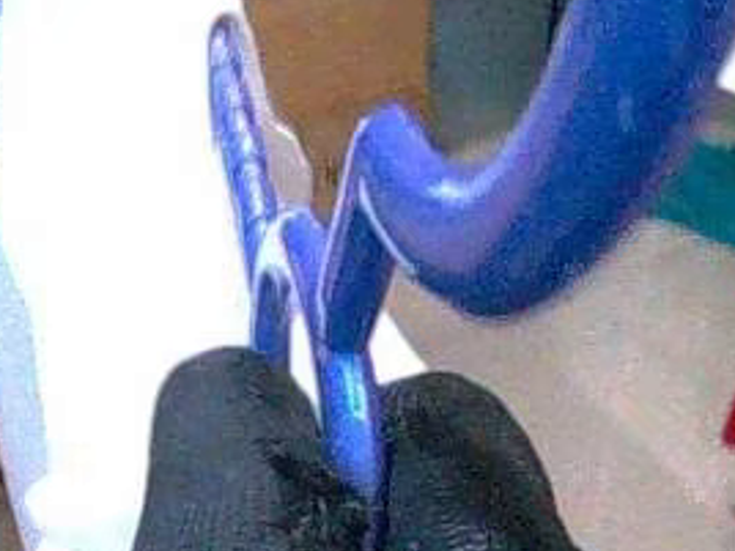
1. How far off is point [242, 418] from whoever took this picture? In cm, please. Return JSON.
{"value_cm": 7.8}
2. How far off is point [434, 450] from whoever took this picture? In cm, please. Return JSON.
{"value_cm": 8.0}
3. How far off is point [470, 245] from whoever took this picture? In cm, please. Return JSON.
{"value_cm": 6.0}
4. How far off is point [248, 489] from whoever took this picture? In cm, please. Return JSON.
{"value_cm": 6.9}
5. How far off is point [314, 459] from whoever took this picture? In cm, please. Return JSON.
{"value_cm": 7.4}
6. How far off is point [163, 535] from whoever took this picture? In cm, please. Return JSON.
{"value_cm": 6.8}
